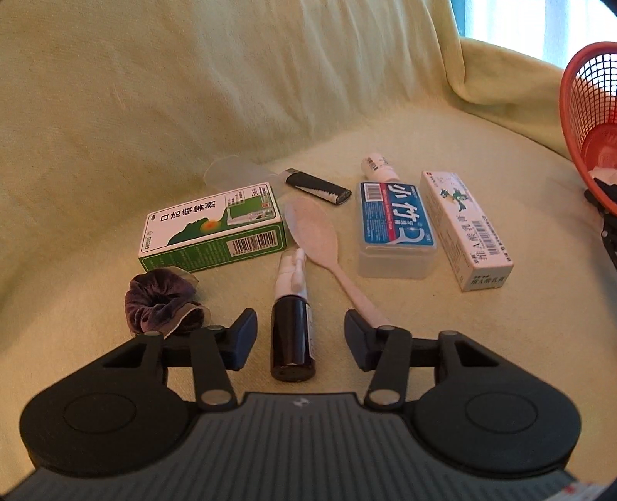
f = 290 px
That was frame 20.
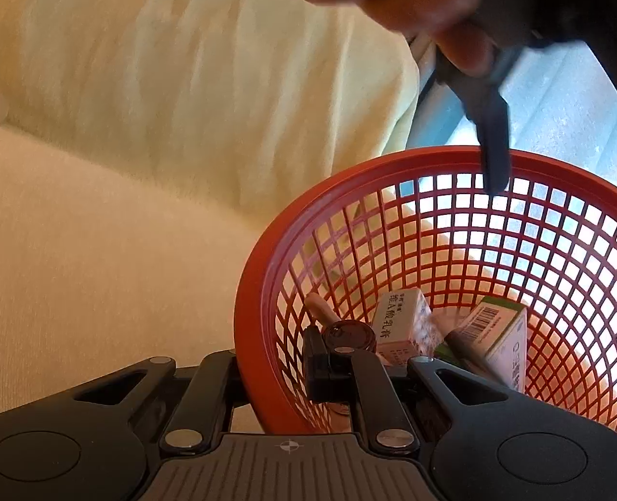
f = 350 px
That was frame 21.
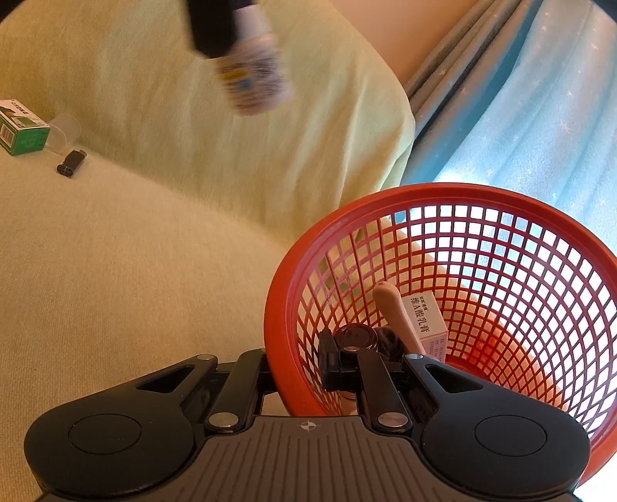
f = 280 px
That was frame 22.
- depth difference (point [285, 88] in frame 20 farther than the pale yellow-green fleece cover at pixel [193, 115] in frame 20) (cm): 5.3
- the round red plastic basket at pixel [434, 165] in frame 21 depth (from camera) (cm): 20.1
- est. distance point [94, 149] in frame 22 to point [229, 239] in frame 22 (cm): 32.1
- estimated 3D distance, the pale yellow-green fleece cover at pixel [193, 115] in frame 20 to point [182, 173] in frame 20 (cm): 5.9
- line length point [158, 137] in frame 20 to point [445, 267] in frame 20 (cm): 26.7
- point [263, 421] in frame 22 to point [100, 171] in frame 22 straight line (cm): 50.7
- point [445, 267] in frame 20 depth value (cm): 20.4
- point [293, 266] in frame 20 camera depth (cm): 19.5
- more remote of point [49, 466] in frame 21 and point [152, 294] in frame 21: point [152, 294] in frame 21
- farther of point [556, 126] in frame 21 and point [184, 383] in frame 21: point [556, 126] in frame 21
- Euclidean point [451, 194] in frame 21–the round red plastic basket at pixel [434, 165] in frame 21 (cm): 2.1
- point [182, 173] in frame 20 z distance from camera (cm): 26.2
